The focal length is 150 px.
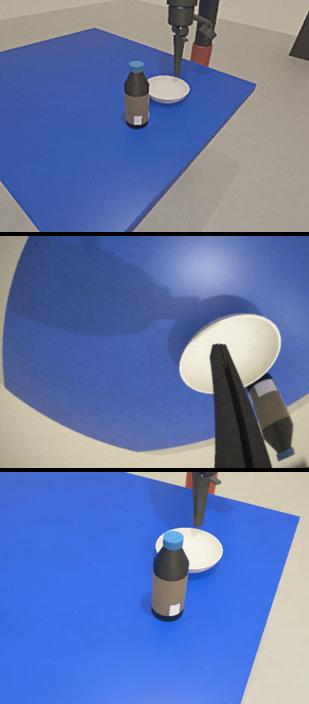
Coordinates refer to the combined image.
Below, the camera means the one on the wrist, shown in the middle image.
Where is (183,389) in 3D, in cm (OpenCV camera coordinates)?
(4.9, 6.6, 25.7)

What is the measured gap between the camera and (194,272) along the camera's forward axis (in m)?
0.13

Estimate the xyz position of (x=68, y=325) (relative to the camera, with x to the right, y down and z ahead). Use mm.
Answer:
(-114, -33, 178)

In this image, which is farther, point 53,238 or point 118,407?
point 118,407

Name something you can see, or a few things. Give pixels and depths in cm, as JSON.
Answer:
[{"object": "bottle", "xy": [271, 416], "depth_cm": 17.1}, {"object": "bowl", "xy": [243, 346], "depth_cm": 18.1}]

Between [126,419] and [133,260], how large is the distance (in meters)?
0.36

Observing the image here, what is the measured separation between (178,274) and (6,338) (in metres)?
0.33

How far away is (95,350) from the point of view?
0.670 feet

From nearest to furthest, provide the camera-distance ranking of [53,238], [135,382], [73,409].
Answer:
[53,238]
[135,382]
[73,409]

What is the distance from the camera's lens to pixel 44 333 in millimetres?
190

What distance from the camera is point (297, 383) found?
0.26 m

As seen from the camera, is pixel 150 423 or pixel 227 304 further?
pixel 150 423

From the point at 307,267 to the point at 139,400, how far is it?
34.7 cm

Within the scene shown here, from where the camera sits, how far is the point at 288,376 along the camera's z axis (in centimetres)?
23.6

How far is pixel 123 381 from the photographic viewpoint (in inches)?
9.76

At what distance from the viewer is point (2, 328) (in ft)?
4.15

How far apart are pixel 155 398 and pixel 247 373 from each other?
167 millimetres

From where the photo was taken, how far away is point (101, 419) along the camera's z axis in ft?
1.27
